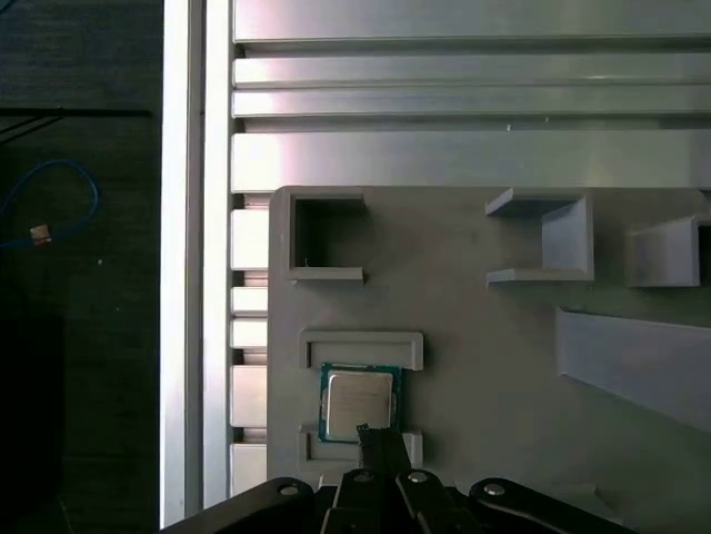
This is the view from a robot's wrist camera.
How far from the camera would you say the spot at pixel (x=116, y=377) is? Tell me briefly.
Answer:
Estimated at 1090mm.
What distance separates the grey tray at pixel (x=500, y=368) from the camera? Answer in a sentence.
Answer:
It's about 215mm away.
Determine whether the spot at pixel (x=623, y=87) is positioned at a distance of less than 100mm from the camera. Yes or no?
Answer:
no
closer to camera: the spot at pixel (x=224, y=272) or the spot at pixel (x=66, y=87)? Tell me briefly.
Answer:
The spot at pixel (x=224, y=272), by the look of it.
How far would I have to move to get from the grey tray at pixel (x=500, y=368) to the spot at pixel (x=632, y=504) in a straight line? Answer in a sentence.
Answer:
My estimate is 92mm.
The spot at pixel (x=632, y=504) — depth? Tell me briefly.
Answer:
Estimated at 211mm.
